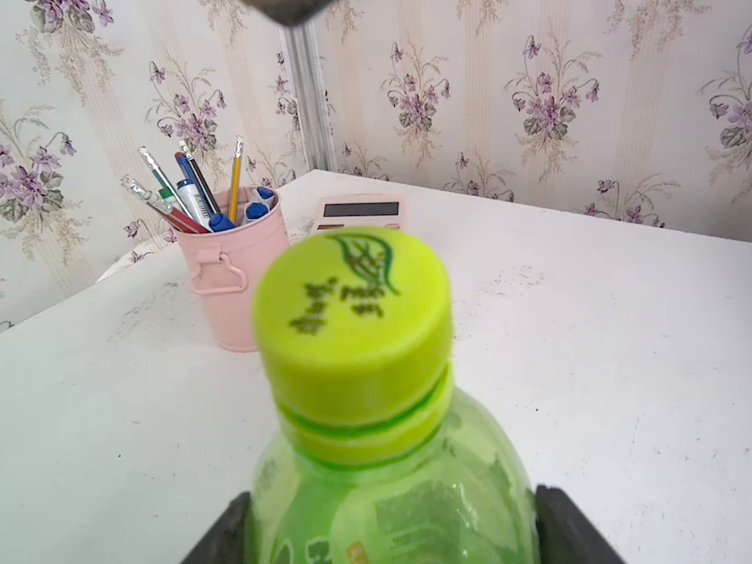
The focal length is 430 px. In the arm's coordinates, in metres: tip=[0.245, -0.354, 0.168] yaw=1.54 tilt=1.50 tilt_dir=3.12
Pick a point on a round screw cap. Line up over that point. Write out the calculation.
Round screw cap: pixel (352, 315)
Where the gripper would land: (403, 511)
Gap right in the image ~ -0.004 m
Gap up in the image ~ -0.005 m (measured in the arm's xy plane; from this camera angle, the point appears above the landing spot)
Image right, in the arm's axes = (cos(yaw), sin(yaw)) = (cos(1.54), sin(1.54)) = (0.031, 1.000)
Image up, in the arm's axes = (-sin(yaw), cos(yaw)) = (-1.000, 0.031)
Move = gap right * image right + gap up * image up = -0.004 * (0.031, 1.000) + (-0.005) * (-1.000, 0.031) = (0.005, -0.004) m
New position = tip + move = (0.245, -0.354) + (0.005, -0.004) = (0.250, -0.358) m
Distance to move = sqrt(0.005**2 + (-0.004)**2) = 0.006 m
Lined up before the move (within 0.02 m)? 0.006 < 0.02, so yes
